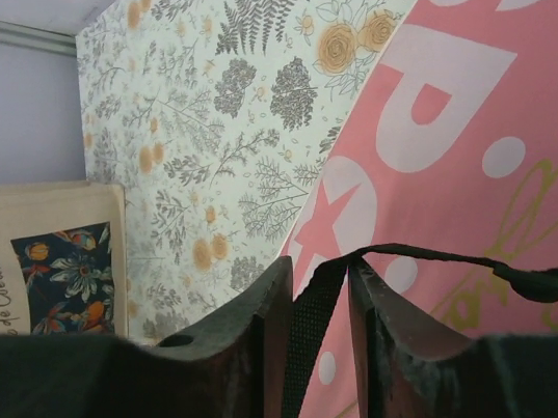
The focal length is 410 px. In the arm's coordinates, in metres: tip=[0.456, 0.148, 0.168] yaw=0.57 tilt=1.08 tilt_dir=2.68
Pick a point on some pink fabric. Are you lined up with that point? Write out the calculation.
Pink fabric: at (548, 34)
Where the gripper would land, going straight down: (424, 251)
Offset right in the image ≈ 0.051 m
Offset up in the image ≈ 0.102 m
Image right, in the arm's axes = (cos(yaw), sin(yaw)) = (cos(0.57), sin(0.57)) = (0.842, 0.540)
Image up, in the arm's axes = (-sin(yaw), cos(yaw)) = (-0.540, 0.842)
Move = offset right · image right + offset up · image up = 0.051 · (0.842, 0.540) + 0.102 · (-0.540, 0.842) = (-0.012, 0.113) m
Target = tip + move = (0.456, 0.148) + (-0.012, 0.113) = (0.444, 0.261) m
Distance to move = √((-0.012)² + 0.113²) = 0.114 m
Lined up (within 0.02 m)? 0.114 ≥ 0.02, so no
